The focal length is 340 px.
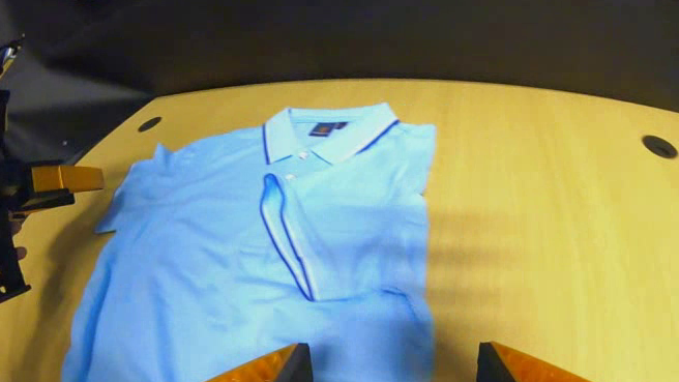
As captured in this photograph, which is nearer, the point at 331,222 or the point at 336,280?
the point at 336,280

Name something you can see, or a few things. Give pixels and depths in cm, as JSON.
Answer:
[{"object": "light blue polo shirt", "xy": [212, 280], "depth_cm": 25.4}, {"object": "wooden table", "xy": [608, 259], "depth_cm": 18.5}]

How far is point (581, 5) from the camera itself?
262 mm

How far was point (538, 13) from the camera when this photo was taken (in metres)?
0.302

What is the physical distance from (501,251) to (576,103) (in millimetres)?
320

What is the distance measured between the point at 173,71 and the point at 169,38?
99mm

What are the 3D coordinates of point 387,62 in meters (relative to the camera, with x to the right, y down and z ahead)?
(0.067, -0.222, 0.467)

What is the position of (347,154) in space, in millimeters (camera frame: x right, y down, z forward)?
(8, -43, 350)

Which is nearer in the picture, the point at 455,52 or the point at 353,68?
the point at 455,52

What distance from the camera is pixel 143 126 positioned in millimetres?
590

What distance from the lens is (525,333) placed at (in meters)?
0.165

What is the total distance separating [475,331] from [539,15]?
0.409 meters

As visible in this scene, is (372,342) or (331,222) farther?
(331,222)

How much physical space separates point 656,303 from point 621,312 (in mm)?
36

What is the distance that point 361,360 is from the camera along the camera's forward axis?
177mm

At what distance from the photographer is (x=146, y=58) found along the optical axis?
53.5 cm

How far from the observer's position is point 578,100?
0.369m

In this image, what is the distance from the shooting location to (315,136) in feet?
1.300
